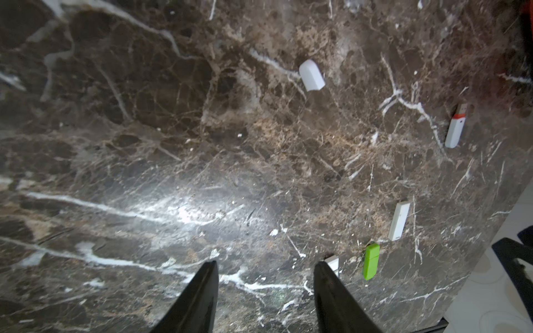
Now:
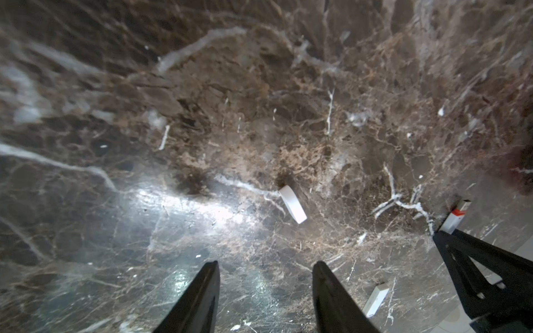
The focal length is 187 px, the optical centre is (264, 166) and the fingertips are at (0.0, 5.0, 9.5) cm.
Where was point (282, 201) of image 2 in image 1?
[303, 83]
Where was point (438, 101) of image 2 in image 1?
out of view
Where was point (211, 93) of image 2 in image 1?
out of view
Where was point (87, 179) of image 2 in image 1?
[160, 41]
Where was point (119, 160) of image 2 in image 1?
[182, 26]
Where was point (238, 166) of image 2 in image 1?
[266, 42]
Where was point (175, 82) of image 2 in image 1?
out of view
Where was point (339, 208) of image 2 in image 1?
[350, 98]
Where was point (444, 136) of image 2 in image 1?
[427, 30]
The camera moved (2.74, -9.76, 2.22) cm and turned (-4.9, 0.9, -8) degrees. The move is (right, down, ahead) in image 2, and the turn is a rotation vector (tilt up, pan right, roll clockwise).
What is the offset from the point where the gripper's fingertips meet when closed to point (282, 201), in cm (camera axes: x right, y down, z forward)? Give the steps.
Same point in image 1: (303, 83)
Lens distortion: small
Corrected for the turn = (303, 83) rotated by (4.9, -0.9, 8) degrees = (314, 70)
Parallax in y = 70 - 201 = -131 px
Pixels from centre = 70 - 166 = -96 px
Depth = (focal length * move down - pixels from centre * move ahead) / parallax = (187 * (-9.76) - (-96) * 2.22) / (-131) = (-1825.12 - (-213.12)) / (-131) = -1612 / (-131) = 12.3 cm
Right of the camera ~ 1.3 cm
Down from the camera ~ 2.2 cm
From the fingertips = (right, down, depth) - fingertips = (1.3, 2.2, 12.3) - (0.0, 5.0, 9.5) = (1.3, -2.8, 2.8) cm
Between the fingers? no
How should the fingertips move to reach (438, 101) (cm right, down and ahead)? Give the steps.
Same point in image 1: out of view, so can't triangulate
Depth ~ 14.0 cm
Right of the camera ~ 13.1 cm
Down from the camera ~ -4.6 cm
From the fingertips = (right, down, depth) - fingertips = (13.1, -4.6, 14.0) - (0.0, 5.0, 9.5) = (13.1, -9.6, 4.5) cm
Between the fingers? no
